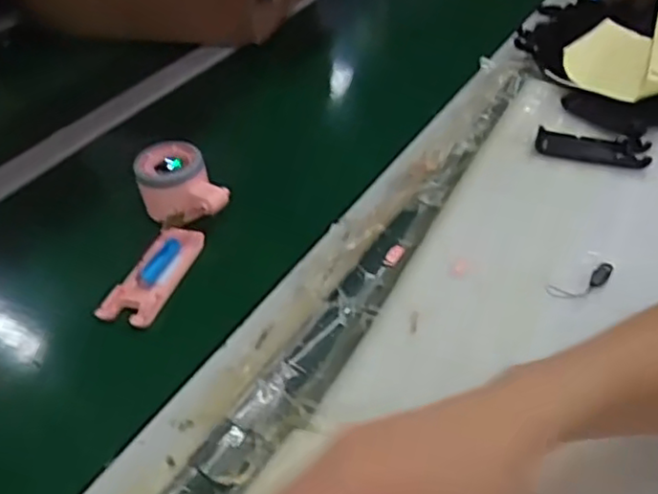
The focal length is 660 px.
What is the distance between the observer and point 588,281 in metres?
0.49

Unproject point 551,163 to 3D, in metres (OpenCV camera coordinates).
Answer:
(0.207, -0.078, 0.602)

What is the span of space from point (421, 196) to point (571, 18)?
36.3 centimetres

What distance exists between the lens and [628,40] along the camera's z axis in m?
0.69

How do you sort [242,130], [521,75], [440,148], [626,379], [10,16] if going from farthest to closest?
[10,16] → [242,130] → [521,75] → [440,148] → [626,379]

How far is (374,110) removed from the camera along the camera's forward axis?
846 millimetres

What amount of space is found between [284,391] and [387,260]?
0.14 m

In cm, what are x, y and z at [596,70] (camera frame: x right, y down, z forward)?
(27.3, -18.1, 66.0)

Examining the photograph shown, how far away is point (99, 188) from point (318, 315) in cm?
37.5

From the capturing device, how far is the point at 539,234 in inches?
21.10

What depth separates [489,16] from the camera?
1.06 metres

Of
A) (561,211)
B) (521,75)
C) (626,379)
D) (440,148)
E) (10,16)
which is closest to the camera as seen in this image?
(626,379)

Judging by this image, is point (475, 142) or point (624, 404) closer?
point (624, 404)

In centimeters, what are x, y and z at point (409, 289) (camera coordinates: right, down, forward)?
(6.1, 3.2, 49.5)

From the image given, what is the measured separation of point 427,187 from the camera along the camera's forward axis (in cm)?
58.5

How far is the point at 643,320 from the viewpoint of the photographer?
1.072 feet

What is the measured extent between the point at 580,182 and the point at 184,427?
39.6 centimetres

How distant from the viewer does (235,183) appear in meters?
0.78

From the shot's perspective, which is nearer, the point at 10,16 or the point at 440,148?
the point at 440,148

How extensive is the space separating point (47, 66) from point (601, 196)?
712 mm

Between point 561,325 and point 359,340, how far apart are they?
0.477 ft

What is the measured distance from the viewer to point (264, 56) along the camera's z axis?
0.86 meters

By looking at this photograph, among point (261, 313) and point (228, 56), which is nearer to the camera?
point (261, 313)
